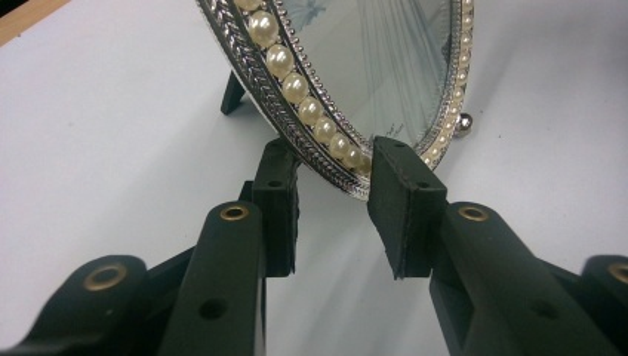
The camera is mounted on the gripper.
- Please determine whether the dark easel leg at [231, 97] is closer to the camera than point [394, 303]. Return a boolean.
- False
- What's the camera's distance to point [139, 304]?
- Approximately 5.6 cm.
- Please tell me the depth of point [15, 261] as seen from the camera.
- 15.7 cm from the camera.
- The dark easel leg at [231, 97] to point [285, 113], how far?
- roughly 11.8 cm
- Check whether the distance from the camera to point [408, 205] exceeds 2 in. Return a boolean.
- True
